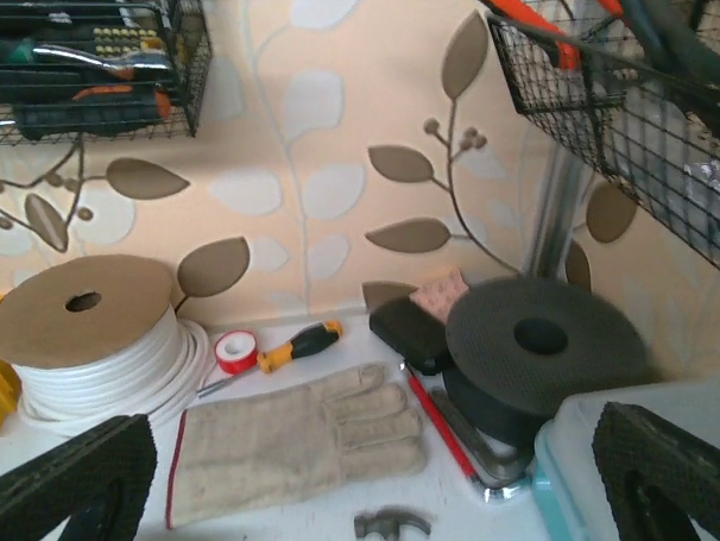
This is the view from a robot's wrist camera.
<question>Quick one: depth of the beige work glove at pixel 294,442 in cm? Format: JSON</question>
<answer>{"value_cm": 45}</answer>
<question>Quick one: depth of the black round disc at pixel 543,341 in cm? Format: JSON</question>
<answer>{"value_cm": 49}</answer>
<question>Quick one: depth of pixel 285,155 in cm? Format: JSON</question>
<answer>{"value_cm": 51}</answer>
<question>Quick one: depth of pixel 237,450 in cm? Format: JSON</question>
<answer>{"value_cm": 45}</answer>
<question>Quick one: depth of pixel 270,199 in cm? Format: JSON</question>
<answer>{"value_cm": 54}</answer>
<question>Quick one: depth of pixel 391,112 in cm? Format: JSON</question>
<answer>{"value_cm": 50}</answer>
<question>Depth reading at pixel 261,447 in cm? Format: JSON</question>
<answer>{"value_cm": 45}</answer>
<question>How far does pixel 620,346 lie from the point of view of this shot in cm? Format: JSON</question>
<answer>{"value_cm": 46}</answer>
